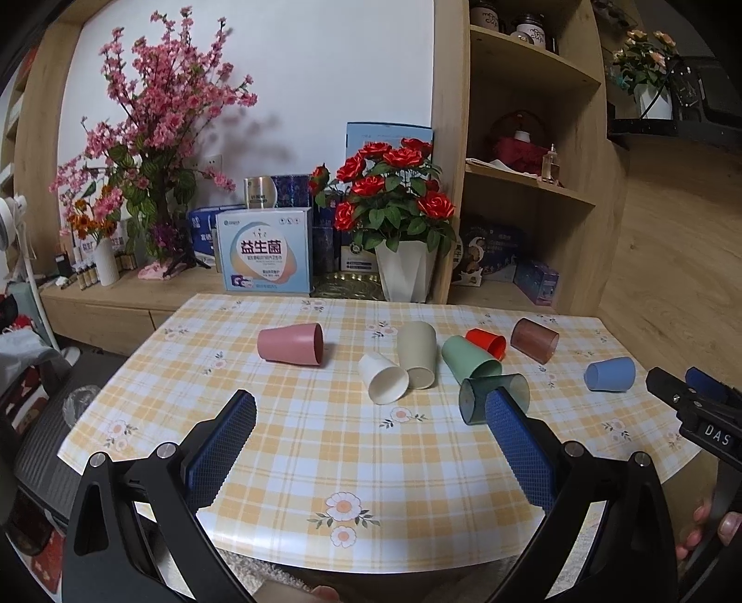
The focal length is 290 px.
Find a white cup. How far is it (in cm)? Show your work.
Pixel: (387, 381)
Edges: (364, 384), (402, 368)
Apparent size = √((402 − 364)² + (384 − 368)²) = 41 px
Actual size ≈ 5.8 cm
Distance from the camera = focal length × actual size ÷ apparent size = 290 × 5.8 ÷ 41 = 41.0 cm
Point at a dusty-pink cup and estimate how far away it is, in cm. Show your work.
Pixel: (297, 344)
Edges: (290, 325), (290, 363)
Apparent size = 363 − 325 = 38 px
Actual size ≈ 6.3 cm
Distance from the camera = focal length × actual size ÷ apparent size = 290 × 6.3 ÷ 38 = 48.1 cm
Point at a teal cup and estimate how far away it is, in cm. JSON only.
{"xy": [467, 361], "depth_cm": 41.9}
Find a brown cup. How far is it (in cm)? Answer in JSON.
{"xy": [534, 340], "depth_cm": 50.2}
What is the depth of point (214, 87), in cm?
52.2
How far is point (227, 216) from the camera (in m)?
0.70
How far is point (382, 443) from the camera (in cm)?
34.6
